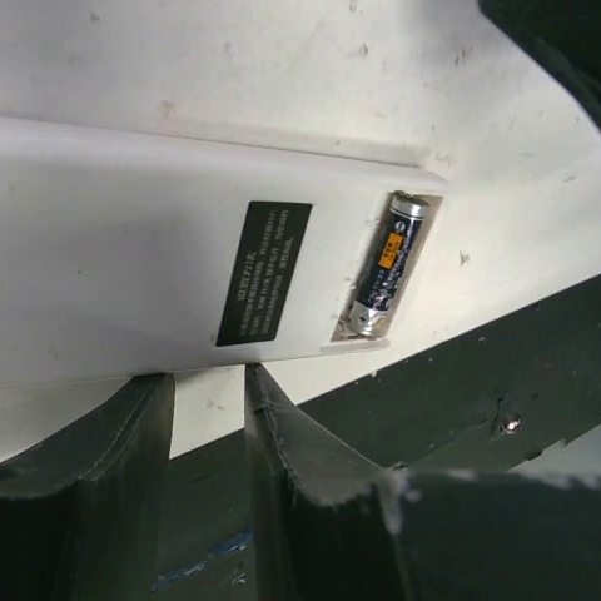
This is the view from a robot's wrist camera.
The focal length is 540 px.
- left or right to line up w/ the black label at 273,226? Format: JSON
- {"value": "right"}
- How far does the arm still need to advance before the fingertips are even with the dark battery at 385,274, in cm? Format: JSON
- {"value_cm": 2.0}
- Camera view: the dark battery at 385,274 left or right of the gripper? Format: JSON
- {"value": "right"}
